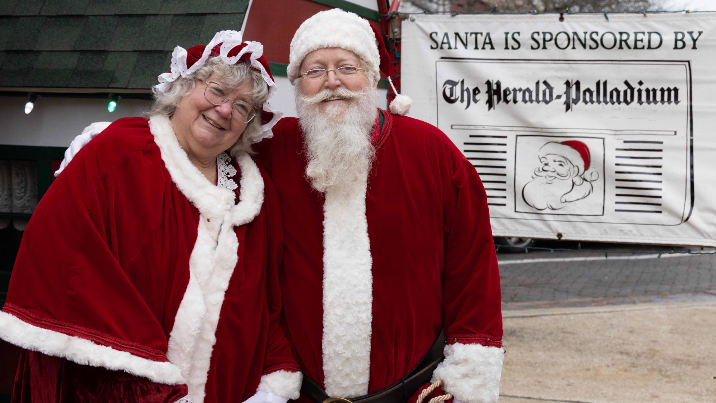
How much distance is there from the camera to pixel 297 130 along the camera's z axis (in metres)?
2.44

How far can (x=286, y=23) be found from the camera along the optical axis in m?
3.20

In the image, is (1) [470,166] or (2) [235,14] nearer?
(1) [470,166]

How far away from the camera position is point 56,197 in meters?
1.80

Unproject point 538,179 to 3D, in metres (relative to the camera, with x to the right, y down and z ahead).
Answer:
(1.19, -0.15, 4.14)

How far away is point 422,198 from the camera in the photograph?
2.24 m

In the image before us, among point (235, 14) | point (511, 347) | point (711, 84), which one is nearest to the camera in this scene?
point (235, 14)

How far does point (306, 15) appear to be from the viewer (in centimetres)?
329

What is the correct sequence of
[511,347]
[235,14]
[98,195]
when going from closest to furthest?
[98,195]
[235,14]
[511,347]

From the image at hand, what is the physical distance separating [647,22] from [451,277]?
8.44 feet

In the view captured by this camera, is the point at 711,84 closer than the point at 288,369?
No

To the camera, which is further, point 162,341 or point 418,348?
point 418,348

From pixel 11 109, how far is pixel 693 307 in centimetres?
612

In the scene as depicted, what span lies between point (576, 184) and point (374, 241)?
2343 mm

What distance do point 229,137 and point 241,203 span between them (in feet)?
0.76

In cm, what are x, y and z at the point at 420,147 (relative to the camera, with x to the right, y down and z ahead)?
(23, -20, 229)

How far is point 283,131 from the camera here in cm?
248

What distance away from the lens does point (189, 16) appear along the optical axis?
3.06 metres

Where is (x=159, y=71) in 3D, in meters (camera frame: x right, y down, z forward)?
(-0.93, -0.61, 2.93)

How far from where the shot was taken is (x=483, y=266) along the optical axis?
2230mm

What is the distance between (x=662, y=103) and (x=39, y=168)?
12.0 feet

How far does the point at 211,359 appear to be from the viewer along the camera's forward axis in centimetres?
201

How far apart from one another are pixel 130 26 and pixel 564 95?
265cm
